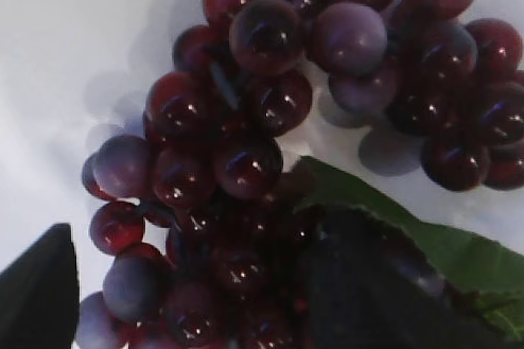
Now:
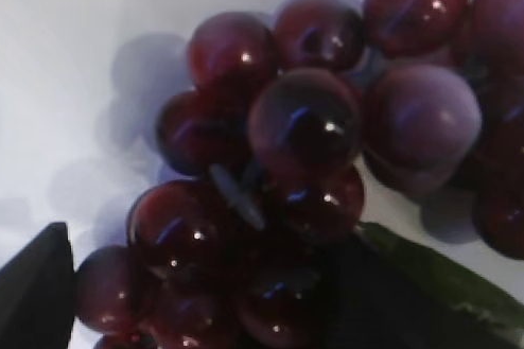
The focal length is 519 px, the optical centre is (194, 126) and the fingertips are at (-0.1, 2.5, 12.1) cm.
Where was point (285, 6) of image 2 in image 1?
out of view
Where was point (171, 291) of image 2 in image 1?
[167, 156]
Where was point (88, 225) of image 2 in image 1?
[114, 120]
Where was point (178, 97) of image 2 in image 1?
[194, 28]
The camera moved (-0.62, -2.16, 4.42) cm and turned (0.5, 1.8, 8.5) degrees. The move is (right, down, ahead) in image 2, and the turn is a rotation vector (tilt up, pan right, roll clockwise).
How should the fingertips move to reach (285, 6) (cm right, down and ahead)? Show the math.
Match in image 1: out of view, so can't triangulate
Depth by eye ~ 10.3 cm
Right of the camera = (x - centre x) * depth / focal length = (285 - 194) * 10.3 / 519 = 1.8 cm
Down from the camera = (y - centre y) * depth / focal length = (6 - 126) * 10.3 / 519 = -2.4 cm
From the fingertips = (right, down, depth) - fingertips = (1.8, -2.4, 10.3) - (-0.1, 2.5, 12.1) = (1.9, -4.9, -1.8) cm
Between the fingers? no
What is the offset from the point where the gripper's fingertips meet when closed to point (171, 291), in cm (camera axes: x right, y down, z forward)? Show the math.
Match in image 1: (167, 156)
Lens distortion: small
Without the rotation = (167, 156) rotated by (-0.5, -1.8, -8.5) degrees = (156, 165)
Parallax in y = 165 - 291 = -126 px
Pixels from centre = 165 - 126 = 39 px
Depth = (focal length * move down - pixels from centre * move ahead) / parallax = (519 * (-2.16) - 39 * 4.42) / (-126) = (-1121.04 - 172.38) / (-126) = -1293.42 / (-126) = 10.3 cm
Right of the camera = (x - centre x) * depth / focal length = (171 - 194) * 10.3 / 519 = -0.5 cm
Down from the camera = (y - centre y) * depth / focal length = (291 - 126) * 10.3 / 519 = 3.3 cm
From the fingertips = (right, down, depth) - fingertips = (-0.5, 3.3, 10.3) - (-0.1, 2.5, 12.1) = (-0.4, 0.8, -1.8) cm
Between the fingers? yes
